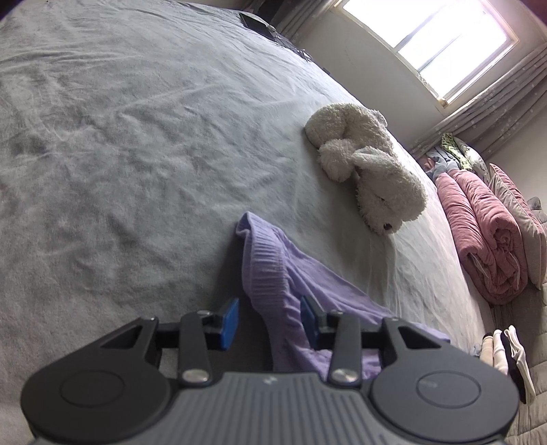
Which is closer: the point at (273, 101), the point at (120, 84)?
the point at (120, 84)
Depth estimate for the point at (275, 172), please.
31.3 cm
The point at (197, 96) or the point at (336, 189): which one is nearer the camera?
the point at (197, 96)
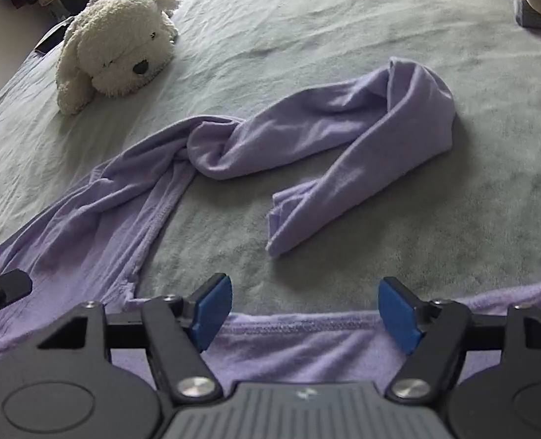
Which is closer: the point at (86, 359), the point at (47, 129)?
the point at (86, 359)
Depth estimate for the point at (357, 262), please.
17.5 cm
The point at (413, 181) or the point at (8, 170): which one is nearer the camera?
the point at (413, 181)
